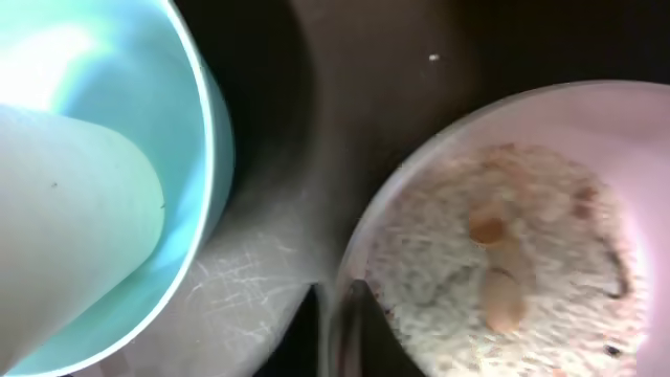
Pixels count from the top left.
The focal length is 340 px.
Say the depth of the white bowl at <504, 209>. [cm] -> 11.6 cm
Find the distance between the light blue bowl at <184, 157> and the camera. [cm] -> 12.4 cm
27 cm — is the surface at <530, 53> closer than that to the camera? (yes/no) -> yes
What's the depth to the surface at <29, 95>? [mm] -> 127 mm
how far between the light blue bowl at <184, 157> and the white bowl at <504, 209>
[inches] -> 4.5 in
